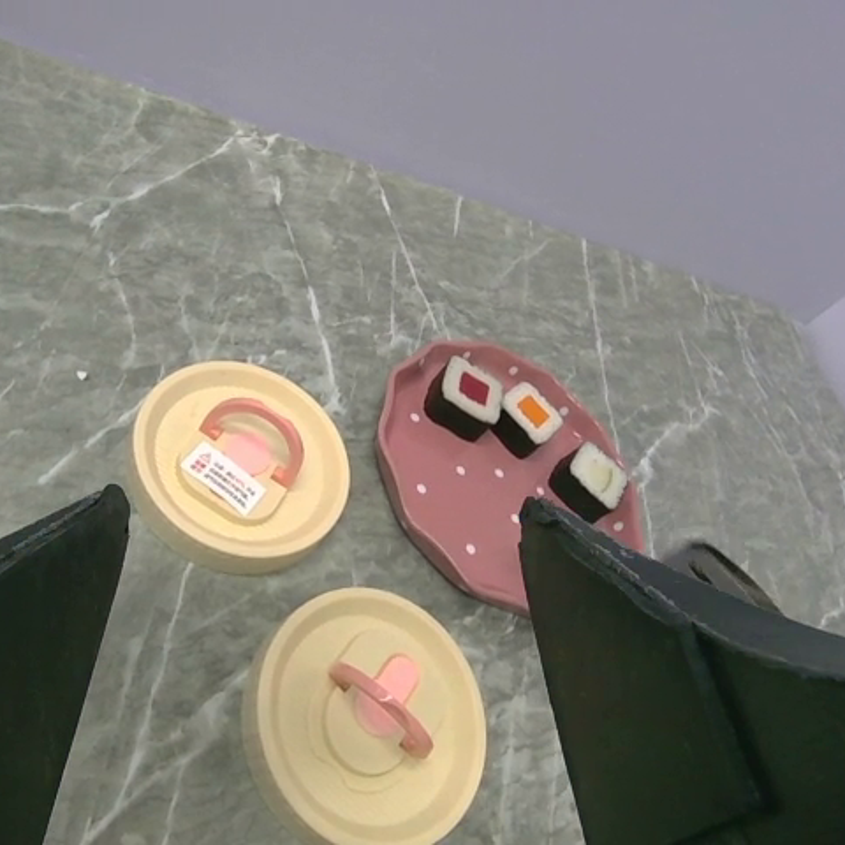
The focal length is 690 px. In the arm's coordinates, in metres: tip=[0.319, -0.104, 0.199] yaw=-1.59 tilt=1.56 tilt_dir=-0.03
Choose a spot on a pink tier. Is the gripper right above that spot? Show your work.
Pink tier: at (458, 492)
Where the gripper would land: (135, 722)
Gap right in the picture ≈ 0.161 m
Gap up in the picture ≈ 0.149 m
Picture right, in the arm's axes = (cos(yaw), sin(yaw)) = (cos(-1.59), sin(-1.59)) = (-0.019, -1.000)
Picture up, in the arm's axes = (-sin(yaw), cos(yaw)) = (1.000, -0.019)
Move = gap right * picture right + gap up * picture up = 0.161 * (-0.019, -1.000) + 0.149 * (1.000, -0.019) = (0.146, -0.164) m
Goal = tip + move = (0.319, -0.104) + (0.146, -0.164) = (0.465, -0.268) m
Distance to move = sqrt(0.146^2 + (-0.164)^2) = 0.220 m
Lined up (within 0.02 m)? 0.220 >= 0.02, so no
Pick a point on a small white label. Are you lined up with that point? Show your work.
Small white label: at (206, 465)
Where the gripper would land: (135, 722)
Gap right in the picture ≈ 0.007 m
Gap up in the picture ≈ 0.115 m
Picture right, in the arm's axes = (cos(yaw), sin(yaw)) = (cos(-1.59), sin(-1.59)) = (-0.019, -1.000)
Picture up, in the arm's axes = (-sin(yaw), cos(yaw)) = (1.000, -0.019)
Move = gap right * picture right + gap up * picture up = 0.007 * (-0.019, -1.000) + 0.115 * (1.000, -0.019) = (0.115, -0.009) m
Goal = tip + move = (0.319, -0.104) + (0.115, -0.009) = (0.434, -0.113) m
Distance to move = sqrt(0.115^2 + (-0.009)^2) = 0.115 m
Lined up (within 0.02 m)? 0.115 >= 0.02, so no
